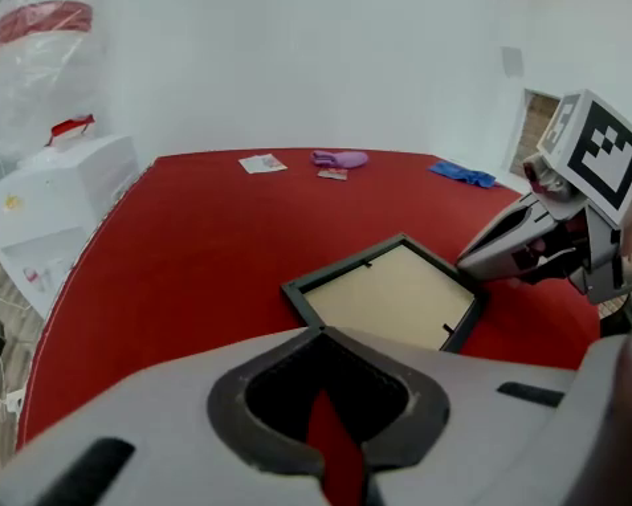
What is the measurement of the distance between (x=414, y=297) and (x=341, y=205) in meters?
0.18

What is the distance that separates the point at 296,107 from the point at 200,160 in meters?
0.33

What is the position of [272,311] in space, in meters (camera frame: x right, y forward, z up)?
(-0.032, 0.144, -0.044)

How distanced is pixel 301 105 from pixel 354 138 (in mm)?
244

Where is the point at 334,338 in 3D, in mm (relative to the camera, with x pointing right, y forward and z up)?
(9, 96, -42)

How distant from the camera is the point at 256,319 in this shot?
13.7 cm

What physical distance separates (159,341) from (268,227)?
15.7 cm

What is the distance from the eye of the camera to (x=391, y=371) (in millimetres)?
66

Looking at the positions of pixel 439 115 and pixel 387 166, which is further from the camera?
pixel 439 115

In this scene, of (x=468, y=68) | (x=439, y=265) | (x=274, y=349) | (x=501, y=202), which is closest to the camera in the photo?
(x=274, y=349)

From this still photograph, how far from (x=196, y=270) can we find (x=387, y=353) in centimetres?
16.3

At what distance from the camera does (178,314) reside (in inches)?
5.08

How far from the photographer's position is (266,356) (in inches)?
3.07

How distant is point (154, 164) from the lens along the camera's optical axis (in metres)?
0.39

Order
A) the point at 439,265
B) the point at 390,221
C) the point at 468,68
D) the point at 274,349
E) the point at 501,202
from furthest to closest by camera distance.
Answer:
1. the point at 468,68
2. the point at 501,202
3. the point at 390,221
4. the point at 439,265
5. the point at 274,349

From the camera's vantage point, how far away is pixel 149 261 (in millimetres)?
163

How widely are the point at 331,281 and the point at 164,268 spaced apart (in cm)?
15.1

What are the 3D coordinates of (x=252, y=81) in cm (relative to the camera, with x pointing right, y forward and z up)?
(-18.2, 42.8, 47.5)

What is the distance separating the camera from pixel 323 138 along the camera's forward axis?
627mm

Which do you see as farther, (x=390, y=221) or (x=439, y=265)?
(x=390, y=221)

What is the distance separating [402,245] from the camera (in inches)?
8.40

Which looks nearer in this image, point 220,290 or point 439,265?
point 220,290

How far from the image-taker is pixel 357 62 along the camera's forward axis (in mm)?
490
